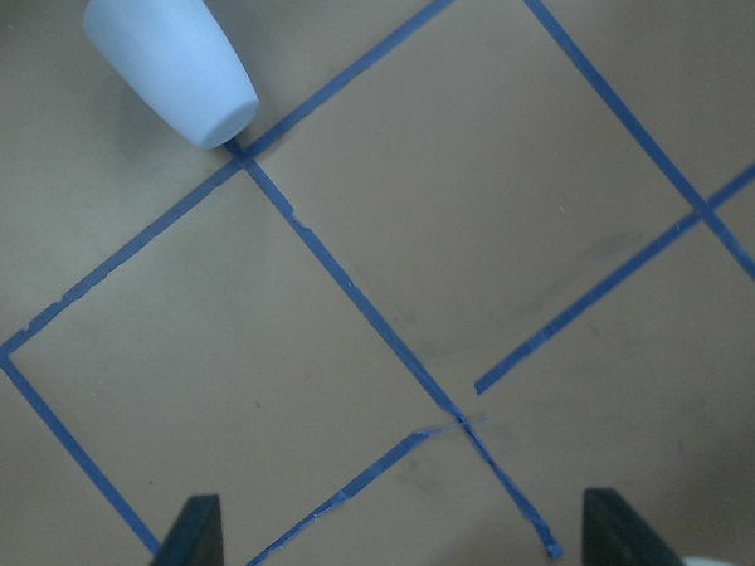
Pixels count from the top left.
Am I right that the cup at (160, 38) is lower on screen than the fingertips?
no
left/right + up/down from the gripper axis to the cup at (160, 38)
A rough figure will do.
left 14 centimetres; up 20 centimetres
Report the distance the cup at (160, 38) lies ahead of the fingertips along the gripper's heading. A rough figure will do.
23 centimetres
